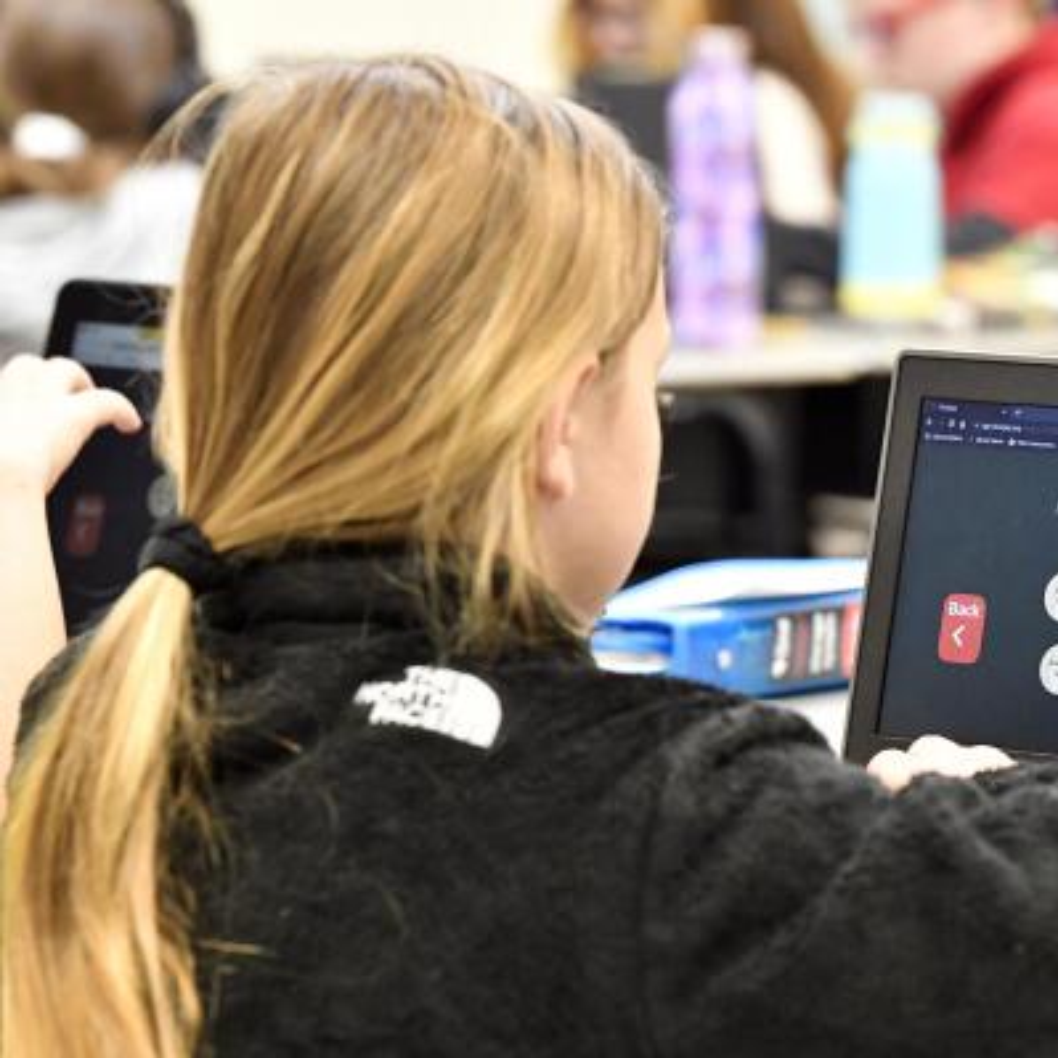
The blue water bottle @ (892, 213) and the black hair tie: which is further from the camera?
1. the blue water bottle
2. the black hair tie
1. the blue water bottle
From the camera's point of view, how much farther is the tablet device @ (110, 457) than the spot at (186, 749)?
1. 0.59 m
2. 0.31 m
1. 0.59 m
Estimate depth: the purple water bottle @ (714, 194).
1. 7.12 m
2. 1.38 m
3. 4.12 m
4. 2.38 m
3. 4.12 m
